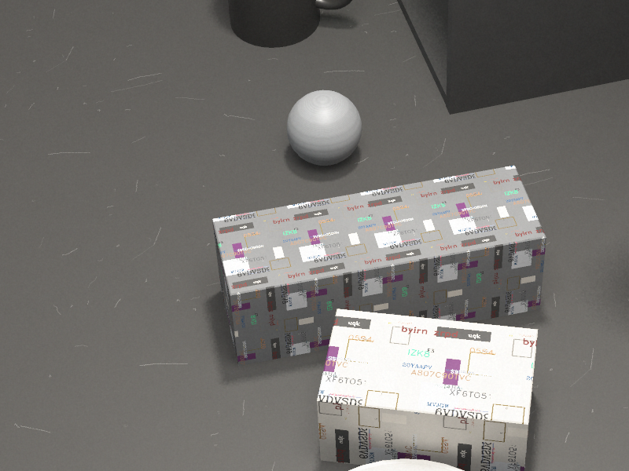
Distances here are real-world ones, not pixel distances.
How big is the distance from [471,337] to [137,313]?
0.817ft

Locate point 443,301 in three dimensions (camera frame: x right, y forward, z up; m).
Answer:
(0.087, 1.077, -0.045)

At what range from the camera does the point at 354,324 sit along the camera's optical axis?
40.11 inches

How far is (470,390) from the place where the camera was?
97.8 cm

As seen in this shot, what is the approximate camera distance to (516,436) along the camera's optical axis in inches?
38.14

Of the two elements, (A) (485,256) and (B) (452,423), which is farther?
(A) (485,256)

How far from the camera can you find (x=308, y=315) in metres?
1.06

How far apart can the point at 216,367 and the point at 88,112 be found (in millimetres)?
289

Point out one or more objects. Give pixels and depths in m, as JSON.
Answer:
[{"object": "box", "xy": [426, 392], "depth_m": 0.978}]

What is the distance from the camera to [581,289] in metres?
1.12

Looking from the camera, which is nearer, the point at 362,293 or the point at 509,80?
the point at 362,293

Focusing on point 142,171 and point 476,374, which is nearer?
point 476,374

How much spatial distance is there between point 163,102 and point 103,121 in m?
0.05

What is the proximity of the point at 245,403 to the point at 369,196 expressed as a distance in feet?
0.54

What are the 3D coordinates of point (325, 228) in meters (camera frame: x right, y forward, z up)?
(0.007, 1.066, 0.005)

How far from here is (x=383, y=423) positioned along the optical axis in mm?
983

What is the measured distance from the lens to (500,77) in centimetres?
123.4

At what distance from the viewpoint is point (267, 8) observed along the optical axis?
1286mm
